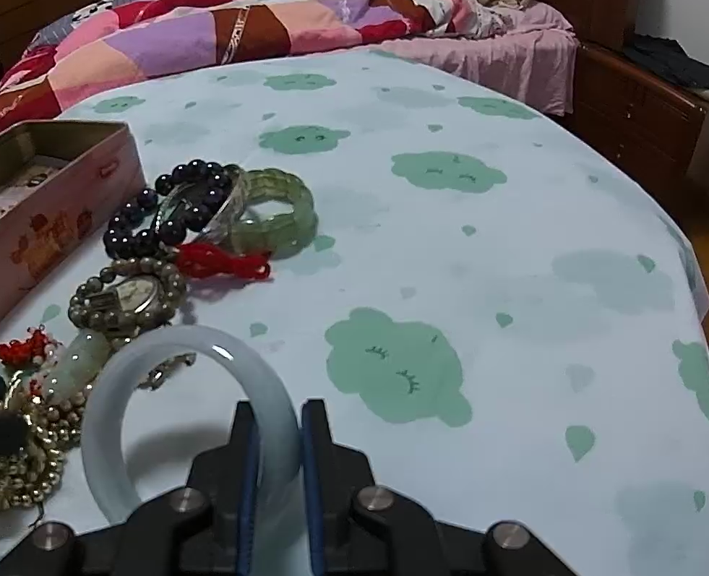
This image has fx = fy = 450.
The surface at column 79, row 52 is how far from the camera (inches)? Reply in plain English.
Approximately 30.9in.
Where along the depth axis is the surface at column 532, row 45, counting from the camera (inches)? Reply in plain English.
About 47.1in from the camera.
please estimate depth for the pink tin at column 0, row 250
(in inches) Reply in plain English.
About 6.9in from the camera.
Estimate how far from the lens the surface at column 156, row 292 is. (in inches) Reply in plain English.
Looks like 7.3in.
How much extra distance from the camera does the surface at column 19, row 79 have compared with the surface at column 493, row 183 (inches)? Reply in plain English.
by 26.3in
